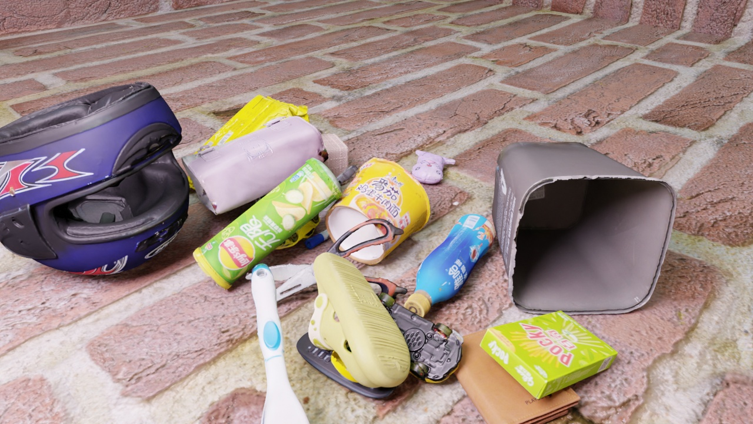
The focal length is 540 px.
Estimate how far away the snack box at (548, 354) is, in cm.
61.6
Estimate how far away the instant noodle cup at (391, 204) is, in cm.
82.3
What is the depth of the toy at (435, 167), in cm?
105.5
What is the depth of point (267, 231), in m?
0.73
